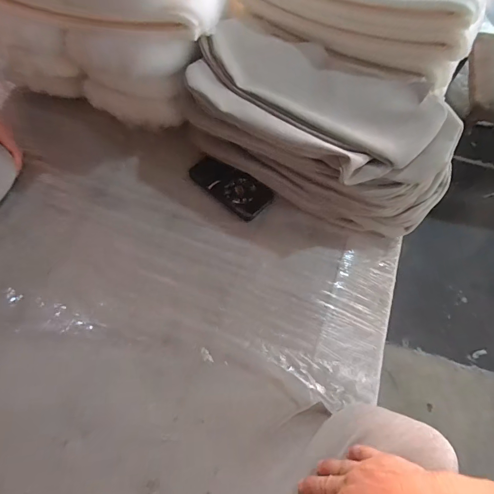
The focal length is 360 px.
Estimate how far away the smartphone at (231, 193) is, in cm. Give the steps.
Edges: (197, 162), (263, 209)
Physical size across the line of sight ≈ 15.8 cm
Apparent size = √((263 - 197)² + (209 - 162)²) = 81 px
Distance from the camera = focal length × physical size / apparent size = 360 × 15.8 / 81 = 70.2 cm
